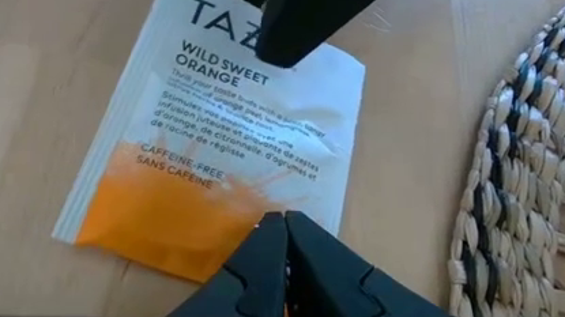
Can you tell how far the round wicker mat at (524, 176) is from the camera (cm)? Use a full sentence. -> The estimated depth of the round wicker mat at (524, 176) from the camera is 14.1 cm.
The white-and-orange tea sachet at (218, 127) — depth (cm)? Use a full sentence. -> In this image, the depth of the white-and-orange tea sachet at (218, 127) is roughly 11.9 cm.
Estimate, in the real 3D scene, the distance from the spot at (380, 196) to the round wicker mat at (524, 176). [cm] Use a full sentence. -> Between the spot at (380, 196) and the round wicker mat at (524, 176), the distance is 4.9 cm.
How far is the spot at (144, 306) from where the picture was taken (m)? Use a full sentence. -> In this image, the depth of the spot at (144, 306) is roughly 0.097 m.
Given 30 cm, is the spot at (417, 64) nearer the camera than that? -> Yep
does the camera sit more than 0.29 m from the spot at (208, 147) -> Nope
